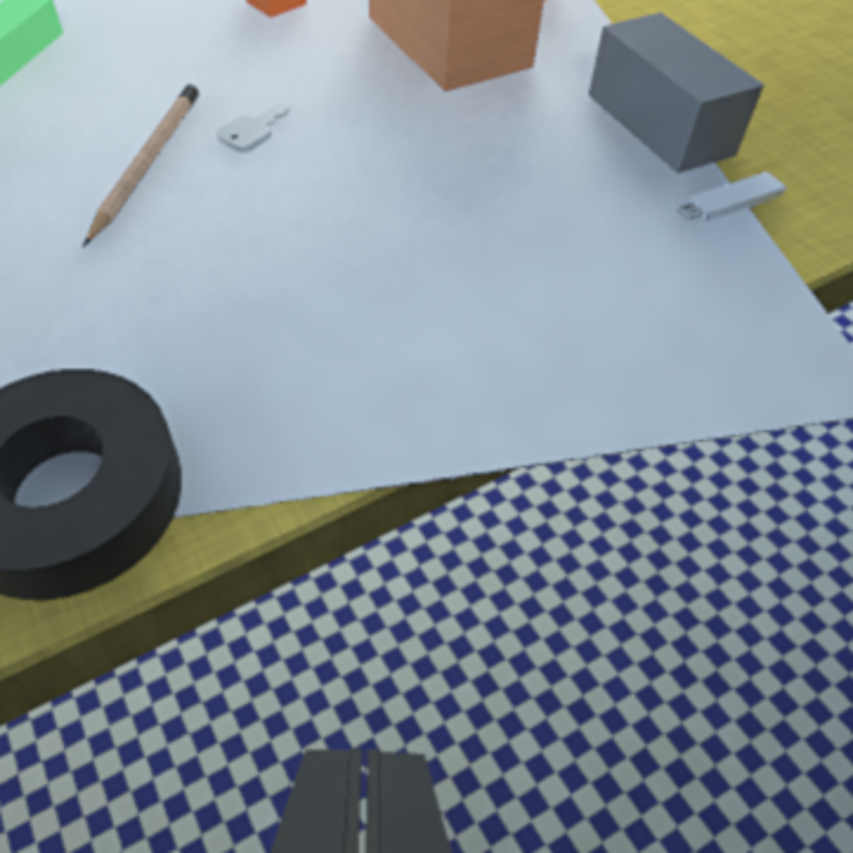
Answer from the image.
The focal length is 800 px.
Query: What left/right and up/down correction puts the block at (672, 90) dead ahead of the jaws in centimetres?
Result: right by 12.3, up by 16.0
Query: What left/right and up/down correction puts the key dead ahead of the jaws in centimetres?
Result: left by 5.6, up by 15.2
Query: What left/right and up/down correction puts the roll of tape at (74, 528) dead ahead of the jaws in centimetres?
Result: left by 8.1, up by 1.2
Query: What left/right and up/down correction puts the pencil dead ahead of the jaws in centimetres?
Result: left by 10.0, up by 13.4
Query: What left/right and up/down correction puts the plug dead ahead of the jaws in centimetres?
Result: right by 14.4, up by 11.6
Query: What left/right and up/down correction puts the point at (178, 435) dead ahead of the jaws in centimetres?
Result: left by 6.3, up by 3.0
